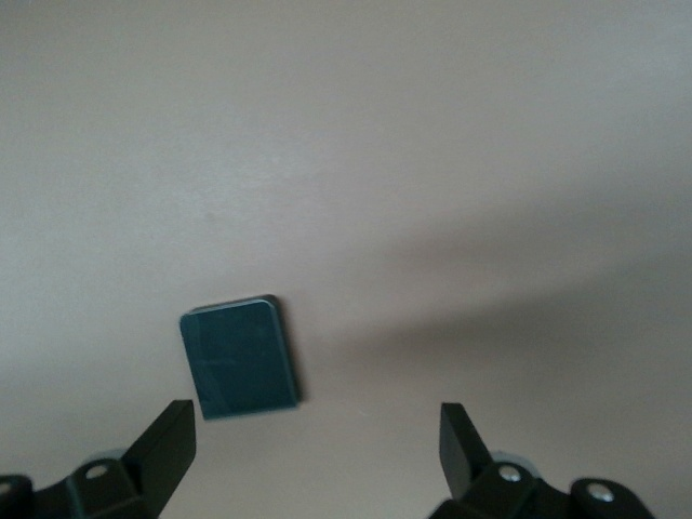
**Question:** So how far away from us is the phone seen at (240, 358) in this picture? Use millimeters. Digits only.
**Answer:** 298

**Question:** How far is the spot at (119, 440) from the spot at (273, 123)? Use millimeters. Digits only.
**Answer:** 276

**Question:** I'd like the distance from the camera to the spot at (120, 107). Use millimeters. Digits only.
**Answer:** 299

**Question:** How far does the spot at (408, 435) sit from the phone seen at (240, 358)? Use millimeters. Digits only.
**Answer:** 135

**Question:** Between the spot at (276, 130) and the spot at (120, 107), how far is it? Use millimeters. Digits only.
**Answer:** 116

